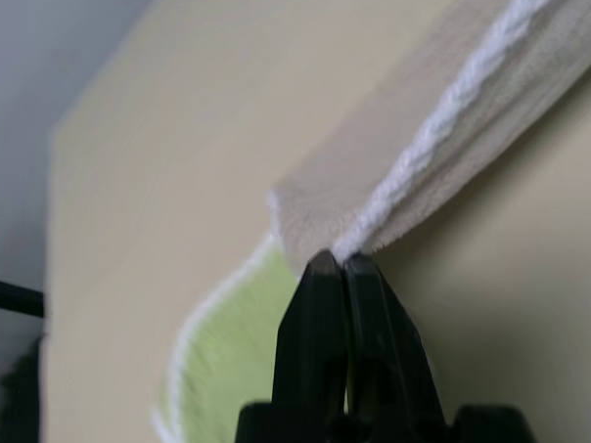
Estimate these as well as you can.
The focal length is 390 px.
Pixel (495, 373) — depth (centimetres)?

16.6 centimetres

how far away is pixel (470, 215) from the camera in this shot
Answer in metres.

0.203 metres

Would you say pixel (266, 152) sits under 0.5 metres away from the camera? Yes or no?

yes

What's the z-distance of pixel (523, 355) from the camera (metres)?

0.163 metres

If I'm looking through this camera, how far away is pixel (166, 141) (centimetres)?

49.8 centimetres

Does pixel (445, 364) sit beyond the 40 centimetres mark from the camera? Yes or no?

no

